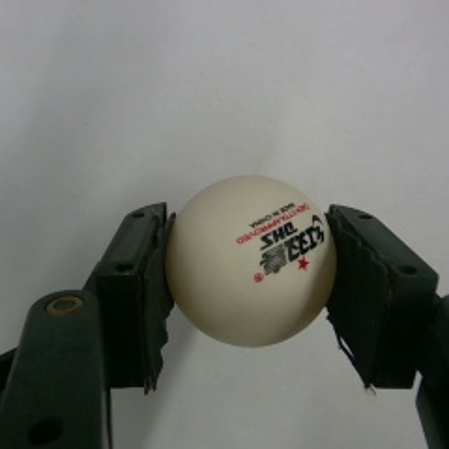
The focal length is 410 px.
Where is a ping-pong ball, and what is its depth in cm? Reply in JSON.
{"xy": [249, 247], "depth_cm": 7.0}
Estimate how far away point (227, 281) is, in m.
0.070
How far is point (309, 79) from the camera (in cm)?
16.5
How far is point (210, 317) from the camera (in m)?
0.073
